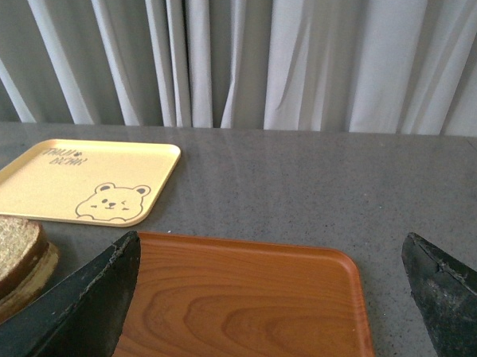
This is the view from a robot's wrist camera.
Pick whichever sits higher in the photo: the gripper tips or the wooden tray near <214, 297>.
In the photo, the gripper tips appear higher than the wooden tray near <214, 297>.
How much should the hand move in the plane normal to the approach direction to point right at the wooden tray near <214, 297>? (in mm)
Move the gripper 43 millimetres left and 232 millimetres down.
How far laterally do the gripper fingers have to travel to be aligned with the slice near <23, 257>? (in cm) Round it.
Estimate: 23 centimetres left.
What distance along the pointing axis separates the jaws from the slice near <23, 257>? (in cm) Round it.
About 15 centimetres.
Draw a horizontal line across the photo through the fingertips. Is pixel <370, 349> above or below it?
Pixel <370, 349> appears below the fingertips in the photo.
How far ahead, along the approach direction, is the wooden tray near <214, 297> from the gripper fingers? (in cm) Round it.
That'd be 16 centimetres.
